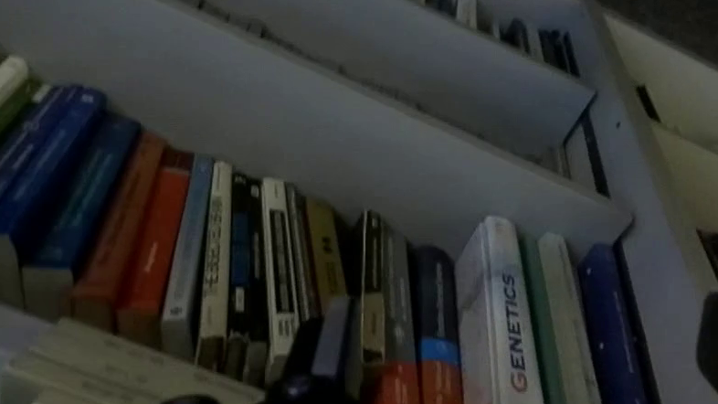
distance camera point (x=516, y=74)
35.9 inches
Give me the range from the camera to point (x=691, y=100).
50.0 inches
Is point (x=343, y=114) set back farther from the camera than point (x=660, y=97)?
no
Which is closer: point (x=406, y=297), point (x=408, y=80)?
point (x=406, y=297)
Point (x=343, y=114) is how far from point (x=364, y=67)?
13.7 inches
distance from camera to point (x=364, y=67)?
37.6 inches
